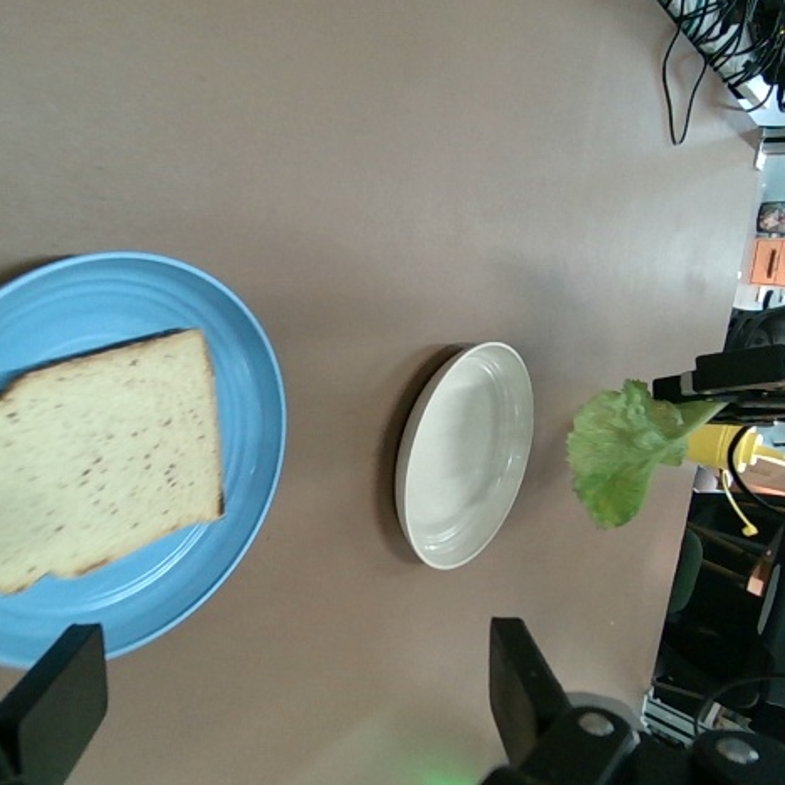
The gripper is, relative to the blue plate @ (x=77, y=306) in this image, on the right.
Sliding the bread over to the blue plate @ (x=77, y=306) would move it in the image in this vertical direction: up.
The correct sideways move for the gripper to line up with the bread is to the left.
